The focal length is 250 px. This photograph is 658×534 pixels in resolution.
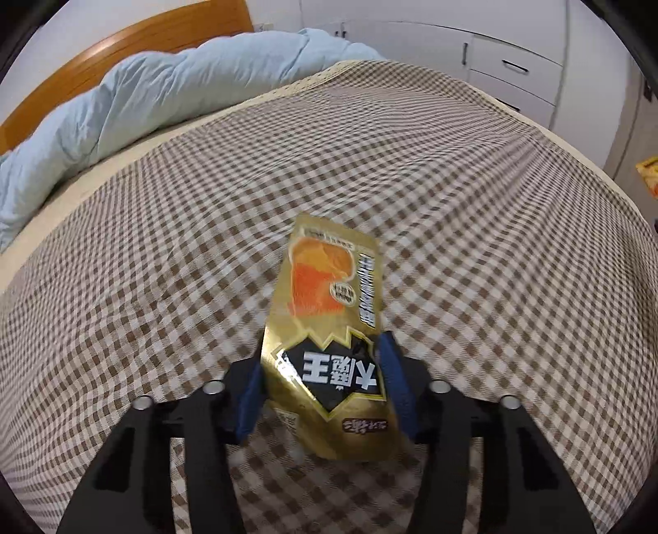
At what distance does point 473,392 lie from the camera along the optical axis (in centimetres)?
8.9

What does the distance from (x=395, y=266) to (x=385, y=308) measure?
0.086 ft

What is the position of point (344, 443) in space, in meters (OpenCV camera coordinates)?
(0.007, 0.063, 0.081)

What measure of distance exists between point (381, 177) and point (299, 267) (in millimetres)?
122

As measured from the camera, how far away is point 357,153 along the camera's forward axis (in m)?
0.21

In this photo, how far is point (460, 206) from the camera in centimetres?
16.4

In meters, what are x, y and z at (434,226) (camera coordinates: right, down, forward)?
(0.072, -0.033, 0.152)

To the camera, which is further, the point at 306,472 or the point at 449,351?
the point at 449,351

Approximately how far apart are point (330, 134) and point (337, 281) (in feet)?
0.68

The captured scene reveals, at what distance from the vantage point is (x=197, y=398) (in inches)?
2.68

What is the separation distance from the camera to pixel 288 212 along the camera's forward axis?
0.542 ft

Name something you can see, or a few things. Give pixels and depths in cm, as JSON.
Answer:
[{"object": "bed", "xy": [473, 230], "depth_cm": 14.8}, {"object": "gold snack wrapper", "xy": [329, 329], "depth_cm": 10.1}]

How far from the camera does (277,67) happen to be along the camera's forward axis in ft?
1.23

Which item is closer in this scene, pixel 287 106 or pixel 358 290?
pixel 358 290

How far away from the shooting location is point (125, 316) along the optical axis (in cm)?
12.3

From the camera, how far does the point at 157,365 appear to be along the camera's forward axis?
0.343 feet

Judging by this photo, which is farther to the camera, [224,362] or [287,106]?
[287,106]

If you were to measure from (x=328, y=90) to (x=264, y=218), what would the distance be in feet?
1.30
